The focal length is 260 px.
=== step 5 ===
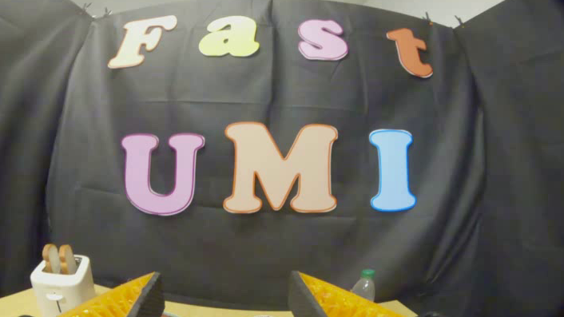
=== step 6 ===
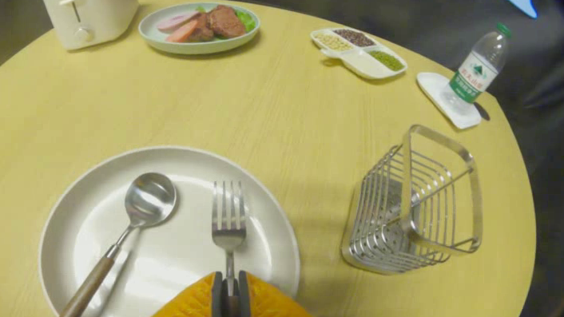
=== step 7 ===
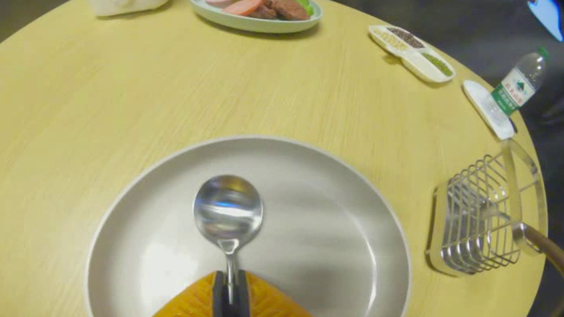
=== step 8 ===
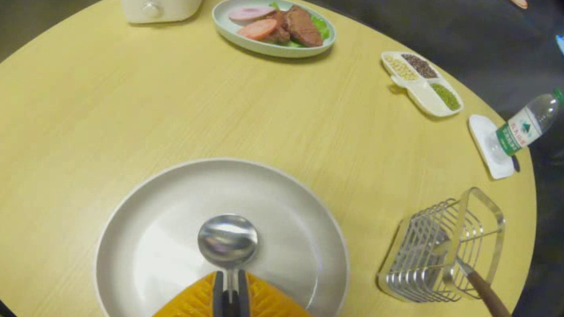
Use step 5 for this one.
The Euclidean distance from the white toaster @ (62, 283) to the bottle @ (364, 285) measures 64 cm.
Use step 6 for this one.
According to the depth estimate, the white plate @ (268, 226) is 21 cm from the camera.
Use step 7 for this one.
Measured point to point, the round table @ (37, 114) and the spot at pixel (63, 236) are 17 cm apart.
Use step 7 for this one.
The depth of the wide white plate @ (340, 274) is 17 cm.
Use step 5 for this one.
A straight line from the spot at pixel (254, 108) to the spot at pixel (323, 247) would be 52 cm long.
